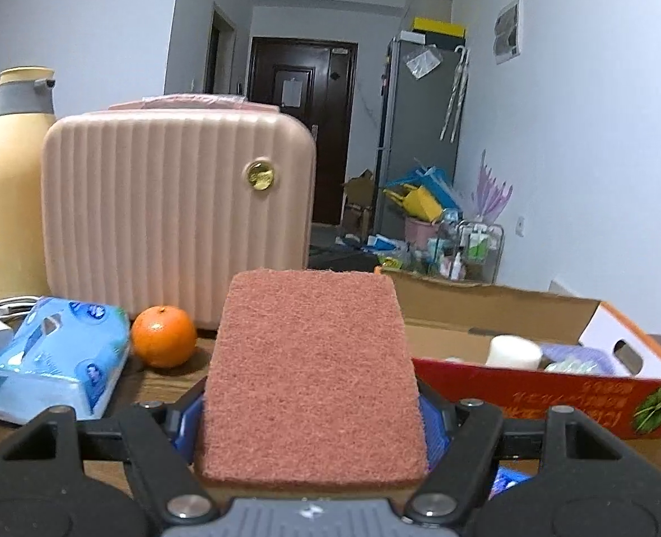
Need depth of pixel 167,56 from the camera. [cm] 225.5cm
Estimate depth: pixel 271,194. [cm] 39.1cm
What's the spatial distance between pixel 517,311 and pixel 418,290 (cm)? 13.9cm
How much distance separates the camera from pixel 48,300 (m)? 0.328m
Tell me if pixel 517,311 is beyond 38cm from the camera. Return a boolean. true
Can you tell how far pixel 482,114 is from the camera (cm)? 239.9cm
